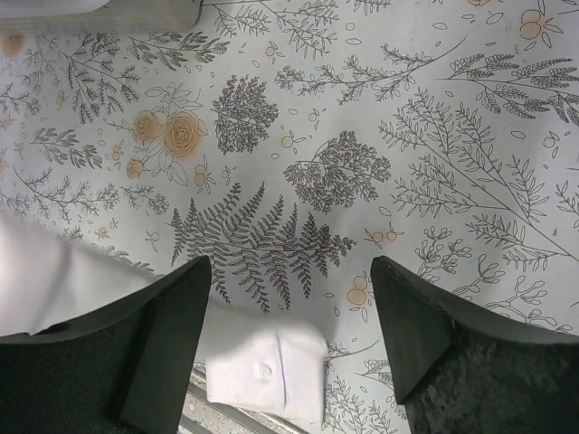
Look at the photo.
> What's the straight distance from the surface at <502, 210> over to the surface at <505, 179>? Tell me briefly.
I'd say 1.8 cm.
> Taking depth into account, what's the distance between the surface at <269, 173> and the surface at <513, 168>? Tell me briefly.
16.0 cm
> Is the surface at <505, 179> at less than 50 cm from the camera?
Yep
